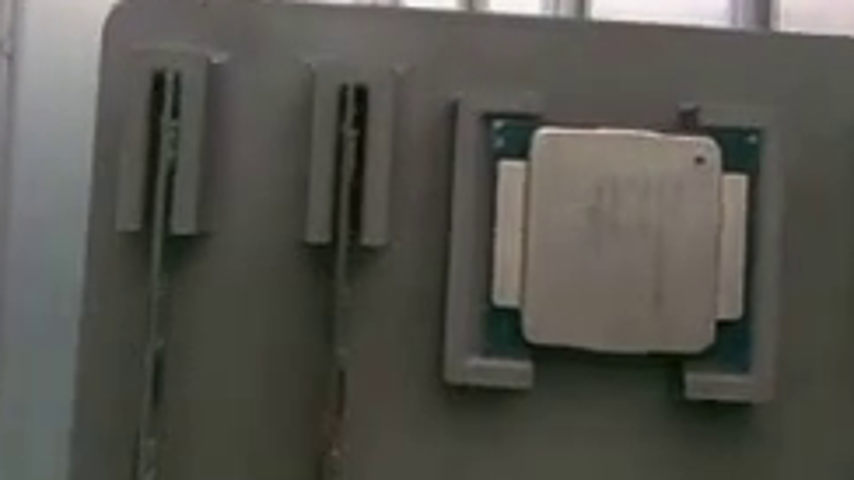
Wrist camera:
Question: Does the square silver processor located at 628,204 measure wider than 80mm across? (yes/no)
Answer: no

